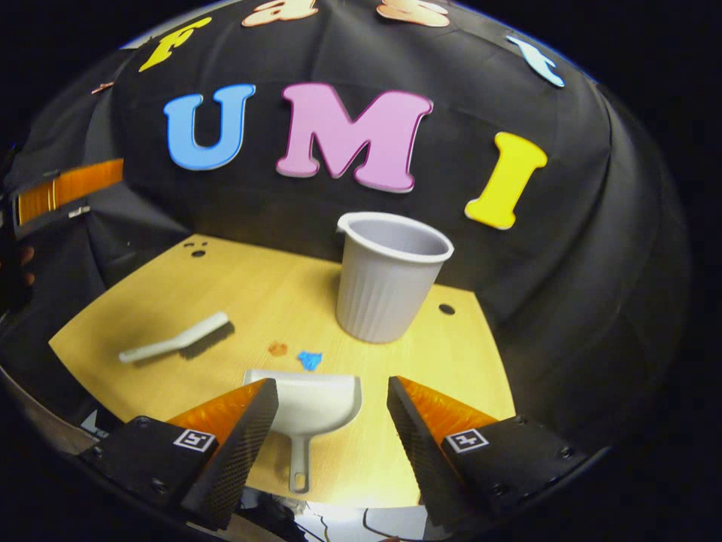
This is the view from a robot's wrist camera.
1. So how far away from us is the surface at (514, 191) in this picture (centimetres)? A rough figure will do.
40 cm
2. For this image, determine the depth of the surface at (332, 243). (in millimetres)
568 mm
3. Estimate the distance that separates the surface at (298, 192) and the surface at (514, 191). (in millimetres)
462 mm
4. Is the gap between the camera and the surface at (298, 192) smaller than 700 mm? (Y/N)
Y
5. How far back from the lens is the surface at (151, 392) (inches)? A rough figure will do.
8 in
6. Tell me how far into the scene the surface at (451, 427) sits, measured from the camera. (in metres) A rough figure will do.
0.08 m
